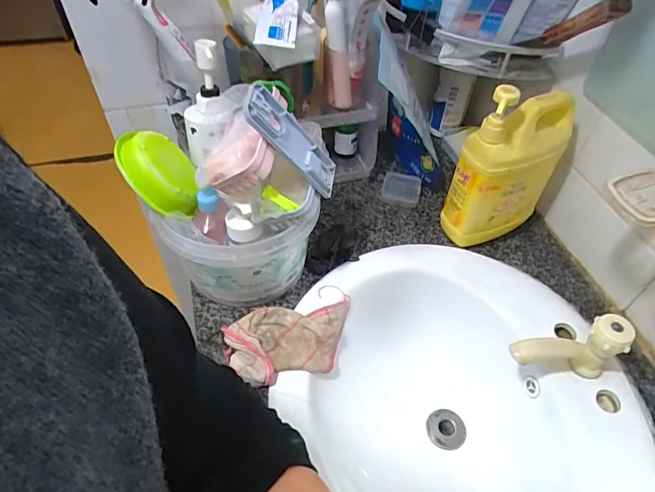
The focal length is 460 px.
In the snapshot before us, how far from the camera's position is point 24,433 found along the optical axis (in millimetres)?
165

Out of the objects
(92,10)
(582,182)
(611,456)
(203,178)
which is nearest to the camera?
(203,178)

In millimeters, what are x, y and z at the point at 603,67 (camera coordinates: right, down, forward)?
(355, -230, 589)

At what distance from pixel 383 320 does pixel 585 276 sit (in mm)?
321

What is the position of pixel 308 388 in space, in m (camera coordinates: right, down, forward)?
(-0.025, 0.187, 0.603)

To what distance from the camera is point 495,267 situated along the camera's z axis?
0.713 m

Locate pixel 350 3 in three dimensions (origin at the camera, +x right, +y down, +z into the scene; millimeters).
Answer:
(35, -365, 689)

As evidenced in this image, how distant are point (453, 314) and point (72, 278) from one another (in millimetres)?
576

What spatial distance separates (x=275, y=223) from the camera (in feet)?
1.848

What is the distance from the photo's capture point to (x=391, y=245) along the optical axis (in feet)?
2.436

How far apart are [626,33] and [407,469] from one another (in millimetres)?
646

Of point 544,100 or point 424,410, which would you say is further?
point 424,410

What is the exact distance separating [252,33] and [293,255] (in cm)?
32.3

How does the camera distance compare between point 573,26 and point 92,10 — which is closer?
point 573,26

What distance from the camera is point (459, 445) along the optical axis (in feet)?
2.191

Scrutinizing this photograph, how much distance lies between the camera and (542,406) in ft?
2.034

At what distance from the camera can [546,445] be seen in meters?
0.620

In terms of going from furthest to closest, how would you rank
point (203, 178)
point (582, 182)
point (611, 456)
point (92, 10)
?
point (582, 182), point (92, 10), point (611, 456), point (203, 178)

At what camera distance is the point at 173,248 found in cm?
56.6

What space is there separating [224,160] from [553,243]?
0.553m

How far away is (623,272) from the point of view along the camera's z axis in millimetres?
644

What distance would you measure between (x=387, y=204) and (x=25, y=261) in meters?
0.668
